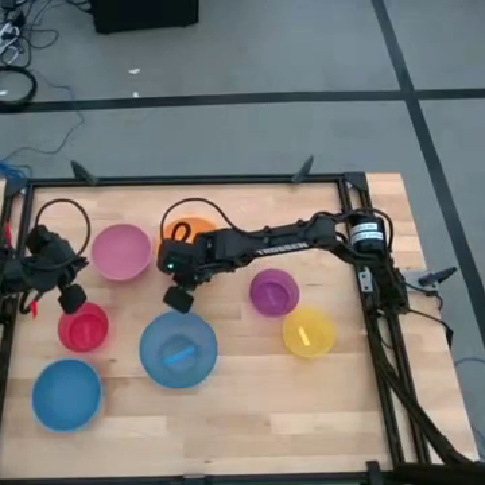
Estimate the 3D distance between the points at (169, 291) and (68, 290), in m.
0.220
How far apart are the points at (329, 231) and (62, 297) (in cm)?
50.9
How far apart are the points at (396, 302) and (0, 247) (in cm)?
79.7
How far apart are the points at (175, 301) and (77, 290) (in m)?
0.215
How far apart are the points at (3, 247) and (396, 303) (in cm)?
79.2
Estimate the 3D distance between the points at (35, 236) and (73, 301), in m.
0.157
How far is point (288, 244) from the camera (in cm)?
73.7
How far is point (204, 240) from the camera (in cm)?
84.3
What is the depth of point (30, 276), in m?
0.707
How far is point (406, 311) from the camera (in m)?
0.940
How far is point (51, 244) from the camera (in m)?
0.804
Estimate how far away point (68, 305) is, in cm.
83.0
